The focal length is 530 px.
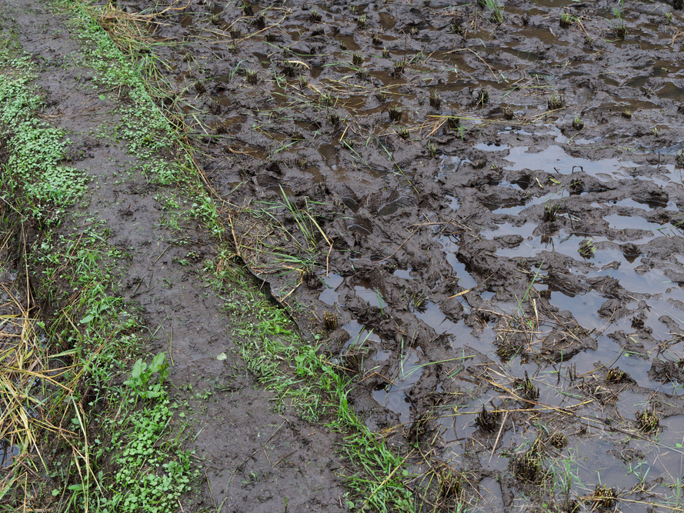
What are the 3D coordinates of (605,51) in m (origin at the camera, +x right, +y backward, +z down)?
(2.84, -5.65, -2.21)

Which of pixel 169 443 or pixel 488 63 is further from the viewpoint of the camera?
pixel 488 63

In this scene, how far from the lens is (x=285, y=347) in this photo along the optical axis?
3.19 m

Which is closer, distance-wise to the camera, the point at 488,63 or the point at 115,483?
the point at 115,483

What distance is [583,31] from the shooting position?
5.94 metres

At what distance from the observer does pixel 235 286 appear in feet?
11.6

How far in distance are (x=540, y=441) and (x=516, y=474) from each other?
245mm

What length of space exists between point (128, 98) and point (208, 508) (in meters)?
3.83

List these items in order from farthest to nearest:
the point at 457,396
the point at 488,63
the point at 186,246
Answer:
the point at 488,63
the point at 186,246
the point at 457,396

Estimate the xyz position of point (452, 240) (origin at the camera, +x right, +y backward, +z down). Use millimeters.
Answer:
(827, -3948, -122)

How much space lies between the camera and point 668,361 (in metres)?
3.13

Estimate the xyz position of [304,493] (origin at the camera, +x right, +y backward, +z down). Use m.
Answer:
(-0.18, -2.53, 1.14)

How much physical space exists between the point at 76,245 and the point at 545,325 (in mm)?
3161

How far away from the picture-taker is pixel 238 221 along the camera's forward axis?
4126mm

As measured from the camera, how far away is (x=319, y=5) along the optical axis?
6.69 m

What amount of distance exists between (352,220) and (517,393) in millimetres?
1765

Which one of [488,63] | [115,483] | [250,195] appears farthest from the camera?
[488,63]

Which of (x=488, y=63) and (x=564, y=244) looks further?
(x=488, y=63)

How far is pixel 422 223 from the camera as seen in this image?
4047 millimetres

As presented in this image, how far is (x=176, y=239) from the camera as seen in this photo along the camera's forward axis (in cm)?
366

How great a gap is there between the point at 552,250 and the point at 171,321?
8.79 ft

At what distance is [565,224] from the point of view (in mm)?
3985

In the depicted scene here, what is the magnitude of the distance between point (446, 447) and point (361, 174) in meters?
2.42
